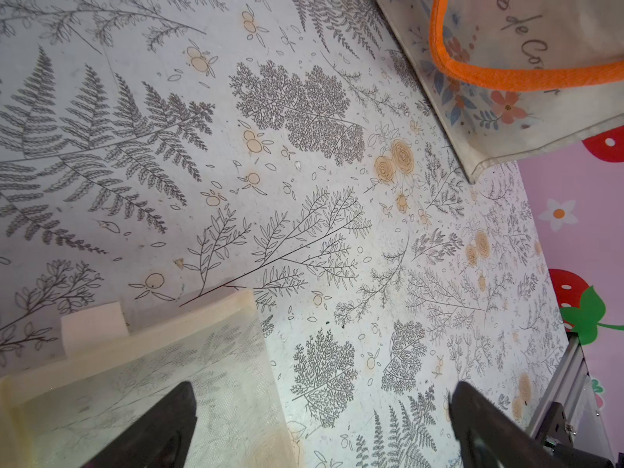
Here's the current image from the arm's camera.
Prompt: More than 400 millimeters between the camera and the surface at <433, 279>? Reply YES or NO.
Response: NO.

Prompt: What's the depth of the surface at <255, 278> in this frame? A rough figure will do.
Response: About 178 millimeters.

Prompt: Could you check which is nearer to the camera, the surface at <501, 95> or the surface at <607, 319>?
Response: The surface at <501, 95>.

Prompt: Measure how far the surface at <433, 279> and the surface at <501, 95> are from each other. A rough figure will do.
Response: About 197 millimeters.

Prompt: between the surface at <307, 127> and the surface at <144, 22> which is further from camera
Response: The surface at <307, 127>.

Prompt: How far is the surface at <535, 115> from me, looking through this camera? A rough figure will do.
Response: About 263 millimeters.

